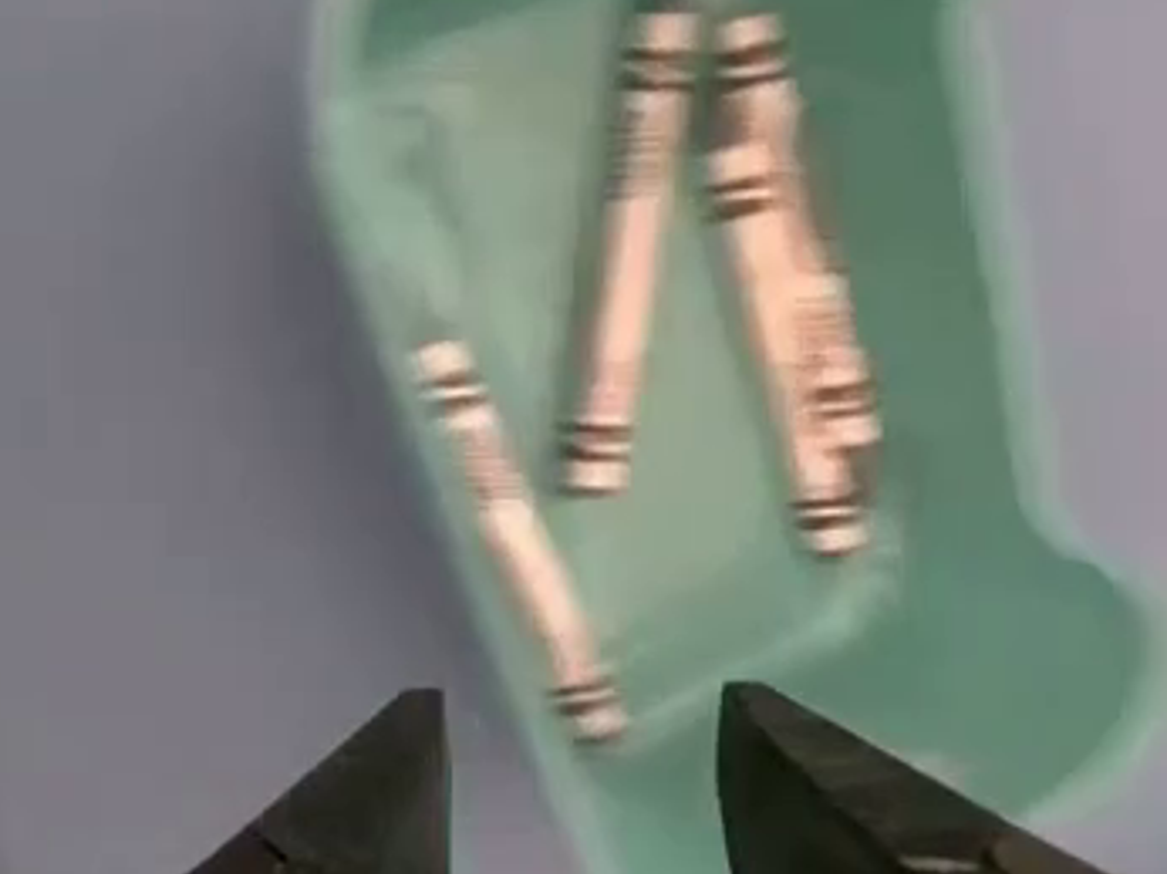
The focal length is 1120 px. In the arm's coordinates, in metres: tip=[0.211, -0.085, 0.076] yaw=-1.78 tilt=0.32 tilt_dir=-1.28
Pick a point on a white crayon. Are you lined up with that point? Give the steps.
White crayon: at (514, 524)
Where the gripper would land: (393, 575)
Gap right in the picture ~ 0.019 m
Gap up in the picture ~ 0.009 m
Picture right, in the arm's axes = (cos(yaw), sin(yaw)) = (cos(-1.78), sin(-1.78)) = (-0.208, -0.978)
Picture up, in the arm's axes = (-sin(yaw), cos(yaw)) = (0.978, -0.208)
Move = gap right * picture right + gap up * picture up = 0.019 * (-0.208, -0.978) + 0.009 * (0.978, -0.208) = (0.005, -0.020) m
Target = tip + move = (0.211, -0.085) + (0.005, -0.020) = (0.216, -0.105) m
Length of the move = sqrt(0.005**2 + (-0.020)**2) = 0.021 m
Lined up (within 0.02 m)? 0.021 >= 0.02, so no
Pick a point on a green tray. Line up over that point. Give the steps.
Green tray: at (962, 639)
Where the gripper would land: (393, 575)
Gap right in the picture ~ 0.103 m
Gap up in the picture ~ -0.015 m
Picture right, in the arm's axes = (cos(yaw), sin(yaw)) = (cos(-1.78), sin(-1.78)) = (-0.208, -0.978)
Picture up, in the arm's axes = (-sin(yaw), cos(yaw)) = (0.978, -0.208)
Move = gap right * picture right + gap up * picture up = 0.103 * (-0.208, -0.978) + (-0.015) * (0.978, -0.208) = (-0.036, -0.098) m
Target = tip + move = (0.211, -0.085) + (-0.036, -0.098) = (0.175, -0.183) m
Length of the move = sqrt((-0.036)**2 + (-0.098)**2) = 0.104 m
Lined up already (within 0.02 m)? 0.104 >= 0.02, so no
